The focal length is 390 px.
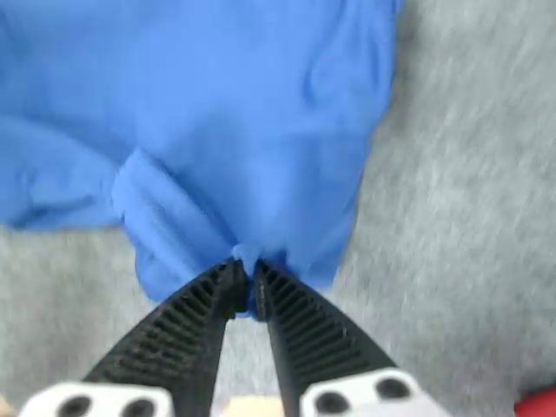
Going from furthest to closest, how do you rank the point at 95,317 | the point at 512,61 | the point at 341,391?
the point at 95,317 > the point at 512,61 > the point at 341,391

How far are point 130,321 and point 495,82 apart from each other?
10.62 inches

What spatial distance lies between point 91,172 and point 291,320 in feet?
0.54

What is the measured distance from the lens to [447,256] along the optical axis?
0.24 metres

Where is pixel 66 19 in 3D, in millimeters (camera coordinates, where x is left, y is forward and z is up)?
(107, 205, 95)

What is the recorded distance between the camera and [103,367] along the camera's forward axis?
83 mm

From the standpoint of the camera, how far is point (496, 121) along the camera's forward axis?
0.22 meters

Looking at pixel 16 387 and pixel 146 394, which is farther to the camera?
pixel 16 387

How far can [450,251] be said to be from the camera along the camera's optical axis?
0.24 meters

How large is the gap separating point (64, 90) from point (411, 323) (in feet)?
0.83

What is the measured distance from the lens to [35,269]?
26.6 cm

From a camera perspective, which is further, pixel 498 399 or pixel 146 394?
pixel 498 399

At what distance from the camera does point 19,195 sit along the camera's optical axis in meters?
0.22

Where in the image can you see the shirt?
(218,114)

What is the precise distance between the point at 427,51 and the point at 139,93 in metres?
0.16

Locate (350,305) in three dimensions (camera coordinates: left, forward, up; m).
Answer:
(-0.051, 0.259, -0.067)

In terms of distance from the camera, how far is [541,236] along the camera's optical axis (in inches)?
9.39

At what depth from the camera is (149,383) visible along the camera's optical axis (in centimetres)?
8.0
